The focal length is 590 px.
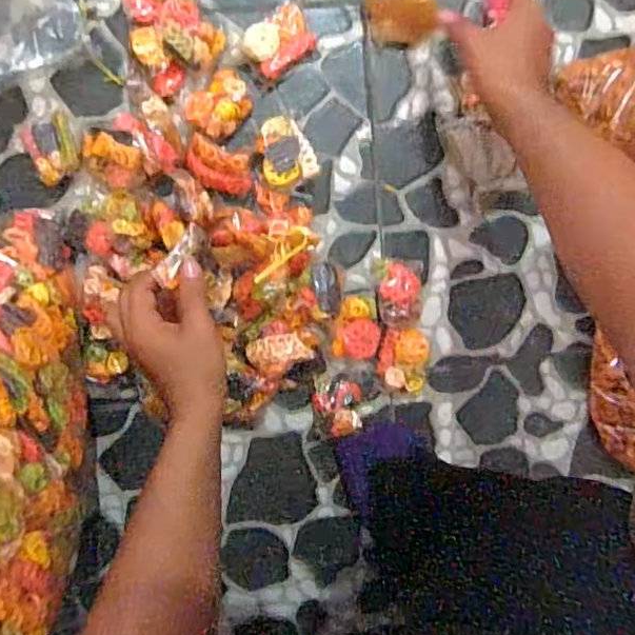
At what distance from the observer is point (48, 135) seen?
590mm

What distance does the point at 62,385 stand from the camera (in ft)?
1.75

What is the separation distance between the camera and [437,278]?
662 millimetres

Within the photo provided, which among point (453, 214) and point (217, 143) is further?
point (453, 214)

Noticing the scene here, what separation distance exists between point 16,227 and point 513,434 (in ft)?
1.90

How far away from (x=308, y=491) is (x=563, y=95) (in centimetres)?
51.5

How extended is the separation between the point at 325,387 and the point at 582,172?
1.103ft

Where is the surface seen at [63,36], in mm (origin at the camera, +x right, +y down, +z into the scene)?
(-244, -270, 561)

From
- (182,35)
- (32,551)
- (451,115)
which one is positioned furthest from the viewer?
(451,115)

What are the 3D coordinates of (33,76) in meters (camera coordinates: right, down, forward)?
(-0.291, -0.247, 0.600)

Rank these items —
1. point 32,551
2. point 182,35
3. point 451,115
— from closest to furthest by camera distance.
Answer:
point 32,551, point 182,35, point 451,115

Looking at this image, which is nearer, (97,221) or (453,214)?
(97,221)

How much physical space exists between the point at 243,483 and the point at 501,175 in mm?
437

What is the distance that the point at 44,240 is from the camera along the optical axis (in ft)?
1.94

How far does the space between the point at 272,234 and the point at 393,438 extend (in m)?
0.27

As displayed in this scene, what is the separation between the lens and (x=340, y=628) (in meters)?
0.67

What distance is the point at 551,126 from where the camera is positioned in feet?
1.51

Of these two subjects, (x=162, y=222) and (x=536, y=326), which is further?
(x=536, y=326)

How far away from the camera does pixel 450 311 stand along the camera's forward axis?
66.8 cm

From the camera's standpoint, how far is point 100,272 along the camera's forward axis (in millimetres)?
592

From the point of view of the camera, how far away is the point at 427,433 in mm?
673

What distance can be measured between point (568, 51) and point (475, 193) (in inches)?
7.56

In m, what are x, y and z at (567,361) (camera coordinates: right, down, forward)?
(0.287, 0.051, 0.681)
